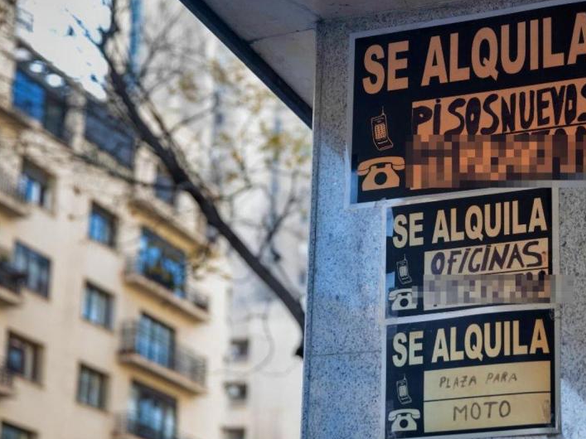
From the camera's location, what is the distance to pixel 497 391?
4249 millimetres

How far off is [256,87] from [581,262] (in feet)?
34.5

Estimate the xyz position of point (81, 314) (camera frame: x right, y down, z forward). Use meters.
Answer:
(-5.73, 2.57, 38.48)

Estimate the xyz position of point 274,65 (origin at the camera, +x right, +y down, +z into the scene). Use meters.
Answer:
(-0.07, -0.60, 5.49)

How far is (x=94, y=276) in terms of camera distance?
39483 mm

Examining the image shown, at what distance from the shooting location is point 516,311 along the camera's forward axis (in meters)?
4.31

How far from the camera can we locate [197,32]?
78.4ft

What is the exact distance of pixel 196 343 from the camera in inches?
1750

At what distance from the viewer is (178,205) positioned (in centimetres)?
4552

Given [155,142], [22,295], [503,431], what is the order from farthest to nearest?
[22,295] → [155,142] → [503,431]

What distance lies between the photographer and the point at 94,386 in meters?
39.0

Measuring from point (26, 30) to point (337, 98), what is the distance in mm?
2009

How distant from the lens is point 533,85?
179 inches

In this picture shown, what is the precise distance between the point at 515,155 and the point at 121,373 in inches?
1426

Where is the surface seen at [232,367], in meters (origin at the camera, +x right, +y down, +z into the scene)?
(-2.64, 6.47, 61.97)

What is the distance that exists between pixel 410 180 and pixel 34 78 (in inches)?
1199

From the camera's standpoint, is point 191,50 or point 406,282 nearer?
point 406,282

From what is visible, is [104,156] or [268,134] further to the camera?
[104,156]

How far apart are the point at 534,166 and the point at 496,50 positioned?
455 mm

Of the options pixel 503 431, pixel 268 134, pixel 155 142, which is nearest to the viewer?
pixel 503 431

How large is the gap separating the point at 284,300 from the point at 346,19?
4976mm

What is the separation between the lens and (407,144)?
471 cm

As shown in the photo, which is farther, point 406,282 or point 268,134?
point 268,134
